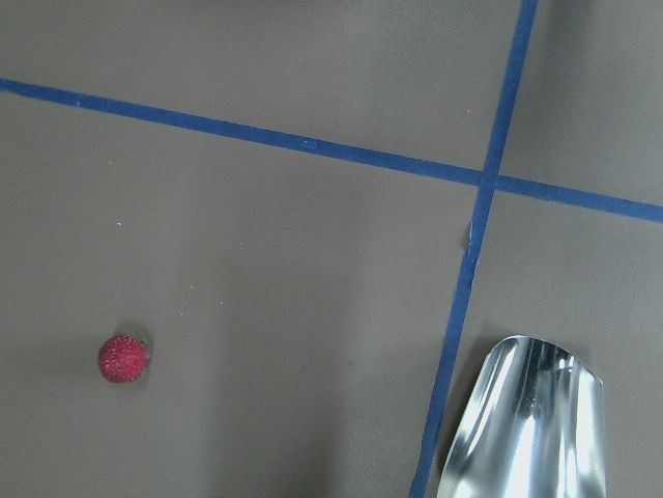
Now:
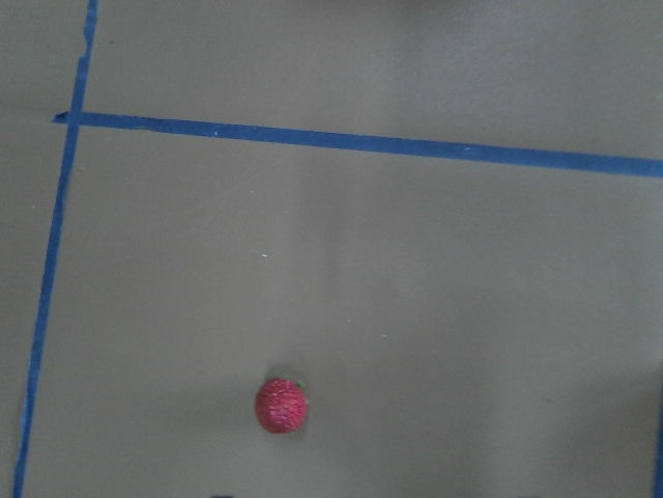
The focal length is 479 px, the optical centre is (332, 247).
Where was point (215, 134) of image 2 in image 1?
[78, 104]
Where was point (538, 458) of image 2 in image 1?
[340, 410]
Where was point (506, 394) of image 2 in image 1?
[319, 357]
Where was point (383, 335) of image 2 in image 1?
[221, 302]
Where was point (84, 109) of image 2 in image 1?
out of view
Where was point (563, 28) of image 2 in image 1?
[396, 41]
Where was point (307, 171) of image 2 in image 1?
[162, 148]
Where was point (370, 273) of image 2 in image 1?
[213, 246]
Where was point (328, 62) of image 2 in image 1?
[188, 46]
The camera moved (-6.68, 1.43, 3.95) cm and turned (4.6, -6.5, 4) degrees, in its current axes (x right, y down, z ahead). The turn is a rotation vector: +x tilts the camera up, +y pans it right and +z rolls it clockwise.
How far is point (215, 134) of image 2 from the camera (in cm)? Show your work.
In image 1: (78, 104)
Lens distortion: small
Corrected for the turn = (78, 104) rotated by (-4.6, 6.5, -4) degrees = (141, 166)
Shift in x = 141 − 215 = -74 px
Pixels from centre = 141 − 332 = -191 px
Depth = (focal length × move right − pixels from centre × move ahead) / shift = (479 × (-6.68) − (-191) × 3.95) / (-74) = (-3199.72 − (-754.45)) / (-74) = -2445.27 / (-74) = 33.0 cm
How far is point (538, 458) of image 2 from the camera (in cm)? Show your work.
In image 1: (340, 410)
Lens distortion: small
Corrected for the turn = (340, 410) rotated by (-4.6, 6.5, -4) degrees = (409, 453)
Shift in x = 409 − 538 = -129 px
Pixels from centre = 409 − 332 = 77 px
Depth = (focal length × move right − pixels from centre × move ahead) / shift = (479 × (-6.68) − 77 × 3.95) / (-129) = (-3199.72 − 304.15) / (-129) = -3503.87 / (-129) = 27.2 cm
